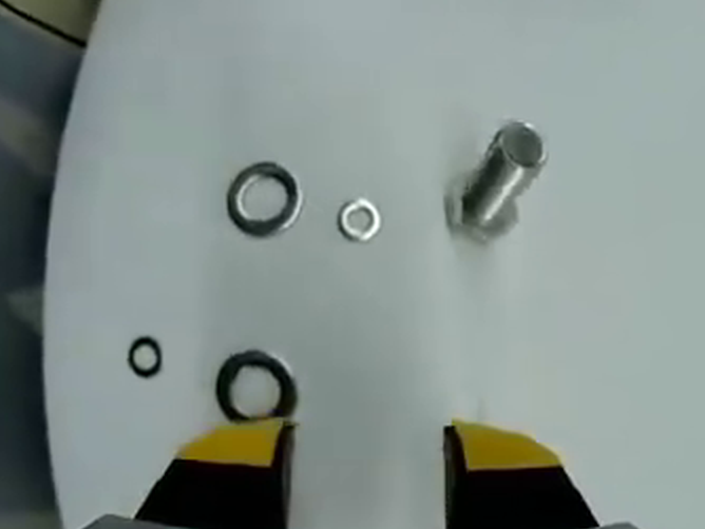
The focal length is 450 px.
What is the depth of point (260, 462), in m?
0.085
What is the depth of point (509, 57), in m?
0.223
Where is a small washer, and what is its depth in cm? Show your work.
Pixel: (260, 228)
Edge pixels: (230, 216), (296, 183)
Apparent size = sqrt((296 - 230)**2 + (216 - 183)**2) = 74 px
Real size ~ 3.4 cm
Depth = focal length * real size / apparent size = 450 * 3.4 / 74 = 20.7 cm
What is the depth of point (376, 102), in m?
0.217
